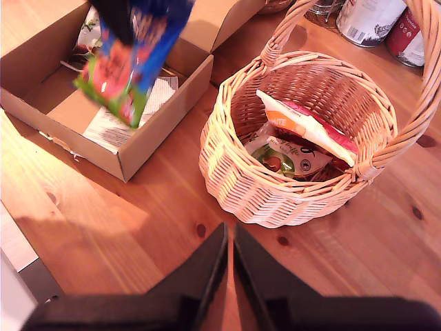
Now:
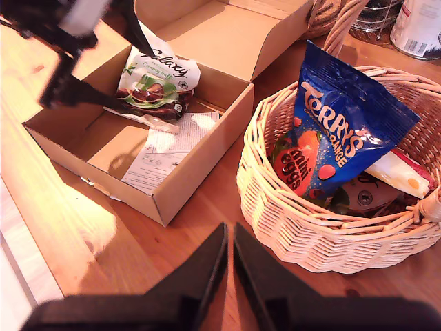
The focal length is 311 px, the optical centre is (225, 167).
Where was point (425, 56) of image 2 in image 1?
[363, 43]
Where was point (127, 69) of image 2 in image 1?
[86, 25]
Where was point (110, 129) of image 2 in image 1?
[68, 85]
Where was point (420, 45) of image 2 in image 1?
[360, 34]
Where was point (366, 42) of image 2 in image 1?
[315, 24]
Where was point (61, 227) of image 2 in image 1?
[21, 178]
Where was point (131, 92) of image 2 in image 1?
[90, 48]
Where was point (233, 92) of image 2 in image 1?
[193, 60]
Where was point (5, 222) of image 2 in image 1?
out of view
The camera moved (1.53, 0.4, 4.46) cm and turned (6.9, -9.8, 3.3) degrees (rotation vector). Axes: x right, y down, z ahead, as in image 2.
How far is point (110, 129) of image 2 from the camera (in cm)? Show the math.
Same point in image 1: (68, 85)
Lens distortion: small
Without the rotation = (68, 85) rotated by (-6.9, 9.8, -3.3) degrees = (130, 135)
Disparity in x = 130 - 110 = 20 px
Pixels from centre = 130 - 225 = -95 px
Depth = (focal length · move right - pixels from centre · move ahead) / disparity = (311 · 1.53 - (-95) · 4.46) / 20 = (475.83 - (-423.7)) / 20 = 899.53 / 20 = 45.0 cm
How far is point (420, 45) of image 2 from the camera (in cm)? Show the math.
Same point in image 1: (360, 34)
Lens distortion: small
Without the rotation = (360, 34) rotated by (-6.9, 9.8, -3.3) degrees = (413, 57)
Disparity in y = 57 - 45 = 12 px
Pixels from centre = 57 - 167 = -110 px
Depth = (focal length · move down - pixels from centre · move ahead) / disparity = (311 · 0.4 - (-110) · 4.46) / 12 = (124.4 - (-490.6)) / 12 = 615 / 12 = 51.2 cm
